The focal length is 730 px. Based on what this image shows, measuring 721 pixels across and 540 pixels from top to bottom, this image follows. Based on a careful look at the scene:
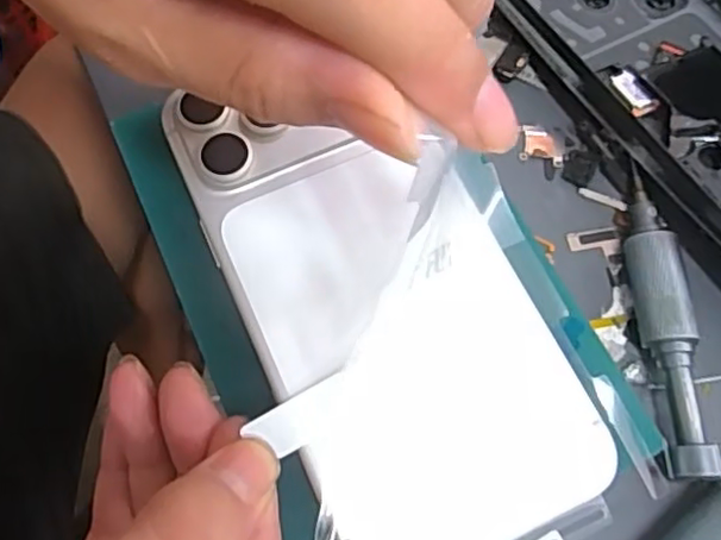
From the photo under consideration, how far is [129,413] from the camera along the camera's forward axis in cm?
20.4

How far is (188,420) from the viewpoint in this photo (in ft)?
0.656

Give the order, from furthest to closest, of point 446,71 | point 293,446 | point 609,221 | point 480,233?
point 609,221, point 480,233, point 293,446, point 446,71

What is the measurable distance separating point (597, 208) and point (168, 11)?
6.48 inches

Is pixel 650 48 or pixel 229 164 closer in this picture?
pixel 229 164

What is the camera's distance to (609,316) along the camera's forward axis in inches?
9.43

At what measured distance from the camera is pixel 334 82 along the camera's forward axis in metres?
0.128

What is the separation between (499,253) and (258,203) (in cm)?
7.3

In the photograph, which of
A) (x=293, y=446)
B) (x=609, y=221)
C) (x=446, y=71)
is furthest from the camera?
(x=609, y=221)

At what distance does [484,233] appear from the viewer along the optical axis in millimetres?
218

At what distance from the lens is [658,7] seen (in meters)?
0.276

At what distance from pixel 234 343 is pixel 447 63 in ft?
0.375

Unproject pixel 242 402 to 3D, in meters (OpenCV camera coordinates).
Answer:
(-0.034, 0.037, 0.206)

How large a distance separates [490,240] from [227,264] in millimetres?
78

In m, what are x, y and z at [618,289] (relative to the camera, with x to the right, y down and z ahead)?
(0.082, 0.006, 0.243)

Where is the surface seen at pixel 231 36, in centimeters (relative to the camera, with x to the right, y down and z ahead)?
(-2.5, -4.5, 13.4)

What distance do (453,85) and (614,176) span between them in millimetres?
140

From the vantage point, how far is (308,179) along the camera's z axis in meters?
0.222

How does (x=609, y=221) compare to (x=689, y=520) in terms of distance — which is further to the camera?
(x=609, y=221)

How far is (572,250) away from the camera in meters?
0.248

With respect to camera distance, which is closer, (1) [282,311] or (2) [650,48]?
(1) [282,311]

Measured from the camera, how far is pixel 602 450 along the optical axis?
7.86 inches

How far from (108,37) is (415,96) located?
6.8 centimetres
